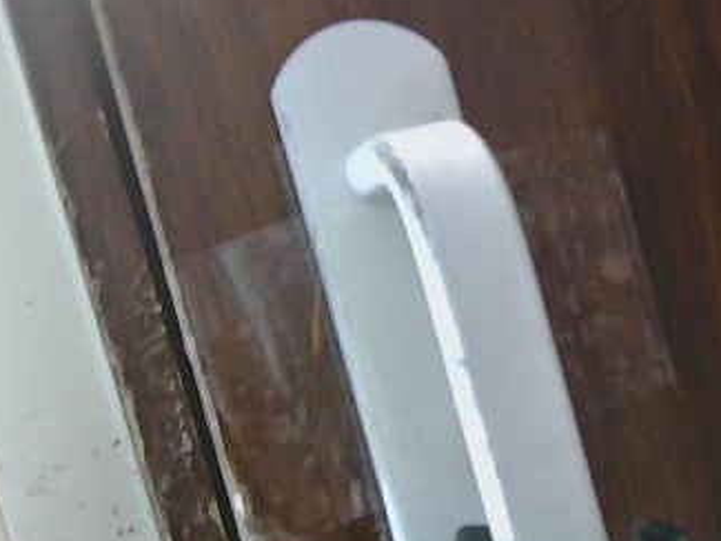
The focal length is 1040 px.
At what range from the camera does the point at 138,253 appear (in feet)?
0.724

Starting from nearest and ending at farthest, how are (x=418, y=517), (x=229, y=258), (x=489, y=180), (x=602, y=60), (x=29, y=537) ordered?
(x=489, y=180) → (x=418, y=517) → (x=229, y=258) → (x=29, y=537) → (x=602, y=60)

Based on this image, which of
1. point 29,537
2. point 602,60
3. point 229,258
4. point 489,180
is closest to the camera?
point 489,180

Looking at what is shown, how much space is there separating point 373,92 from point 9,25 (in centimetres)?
9.2

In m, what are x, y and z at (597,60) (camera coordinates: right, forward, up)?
(0.056, 0.244, 0.050)

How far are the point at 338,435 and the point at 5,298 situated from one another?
8.0cm

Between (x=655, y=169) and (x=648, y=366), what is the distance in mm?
63

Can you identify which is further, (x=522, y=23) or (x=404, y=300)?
(x=522, y=23)

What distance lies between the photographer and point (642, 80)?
0.245 metres

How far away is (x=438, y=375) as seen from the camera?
16.4cm

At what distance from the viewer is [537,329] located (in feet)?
0.452

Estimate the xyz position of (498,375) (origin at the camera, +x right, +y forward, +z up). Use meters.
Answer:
(0.018, 0.136, -0.014)

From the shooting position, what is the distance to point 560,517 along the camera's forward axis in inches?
5.29

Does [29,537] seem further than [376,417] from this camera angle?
Yes

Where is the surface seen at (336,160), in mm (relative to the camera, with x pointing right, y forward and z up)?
(-4, 170, 18)

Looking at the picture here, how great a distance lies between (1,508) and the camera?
217mm

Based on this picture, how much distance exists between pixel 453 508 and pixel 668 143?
123 millimetres

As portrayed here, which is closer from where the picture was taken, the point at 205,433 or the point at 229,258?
the point at 229,258

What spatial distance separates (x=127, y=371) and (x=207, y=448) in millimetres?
22

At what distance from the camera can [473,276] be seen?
0.138m

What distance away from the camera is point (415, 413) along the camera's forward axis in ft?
0.539

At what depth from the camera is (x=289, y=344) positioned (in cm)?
18.4

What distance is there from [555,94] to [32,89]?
106mm
